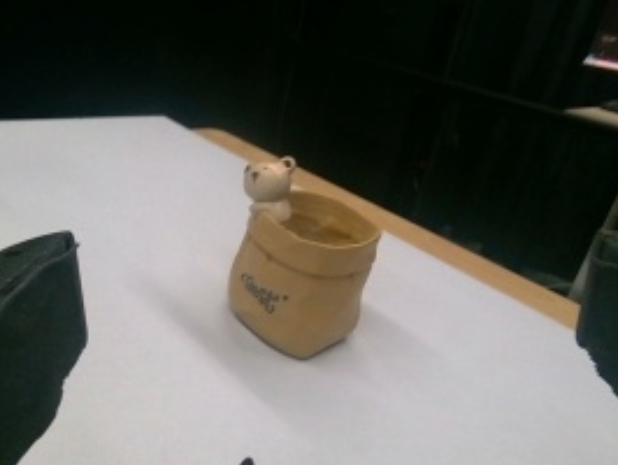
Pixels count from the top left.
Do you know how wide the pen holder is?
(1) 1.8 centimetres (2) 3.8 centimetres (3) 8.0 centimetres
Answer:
(3) 8.0 centimetres
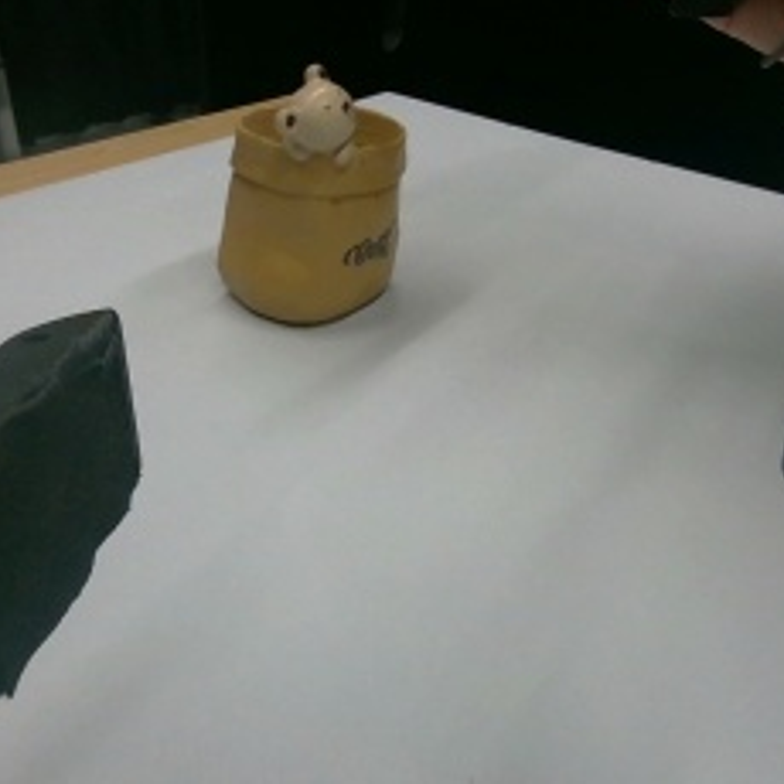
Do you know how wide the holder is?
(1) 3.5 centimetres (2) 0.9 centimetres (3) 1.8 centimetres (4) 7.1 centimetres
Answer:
(4) 7.1 centimetres
